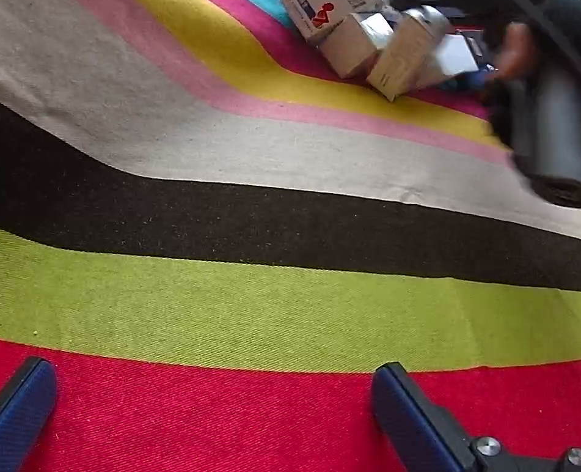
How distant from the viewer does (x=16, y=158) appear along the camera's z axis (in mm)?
110

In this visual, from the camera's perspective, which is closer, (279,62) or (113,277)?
(113,277)

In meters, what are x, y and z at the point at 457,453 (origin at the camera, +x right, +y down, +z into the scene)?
(0.041, 0.048, 0.070)

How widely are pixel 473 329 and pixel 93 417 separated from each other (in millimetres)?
141

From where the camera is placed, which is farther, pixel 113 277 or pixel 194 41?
pixel 194 41

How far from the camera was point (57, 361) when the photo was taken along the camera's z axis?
0.315 feet

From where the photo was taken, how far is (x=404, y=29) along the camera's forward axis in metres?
0.214

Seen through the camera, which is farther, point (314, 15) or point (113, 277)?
point (314, 15)

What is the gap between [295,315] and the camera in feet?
0.415

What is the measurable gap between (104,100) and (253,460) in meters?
0.149

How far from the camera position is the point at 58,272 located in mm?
114

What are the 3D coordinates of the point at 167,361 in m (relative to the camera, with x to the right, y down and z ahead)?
(-0.037, 0.038, 0.106)

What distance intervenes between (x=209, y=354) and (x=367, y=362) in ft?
0.172

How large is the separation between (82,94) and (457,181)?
196mm

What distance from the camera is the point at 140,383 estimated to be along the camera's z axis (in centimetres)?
10.0

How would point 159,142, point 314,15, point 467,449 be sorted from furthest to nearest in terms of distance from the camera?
1. point 314,15
2. point 159,142
3. point 467,449

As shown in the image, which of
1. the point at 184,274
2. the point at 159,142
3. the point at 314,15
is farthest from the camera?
the point at 314,15

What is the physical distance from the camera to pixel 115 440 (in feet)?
0.285

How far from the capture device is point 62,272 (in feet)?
0.376

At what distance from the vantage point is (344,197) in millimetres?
171

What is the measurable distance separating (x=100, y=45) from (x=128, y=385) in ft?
0.451

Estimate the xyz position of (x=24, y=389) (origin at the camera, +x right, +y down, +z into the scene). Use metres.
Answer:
(-0.067, 0.040, 0.073)

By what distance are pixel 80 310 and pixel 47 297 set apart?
0.044ft
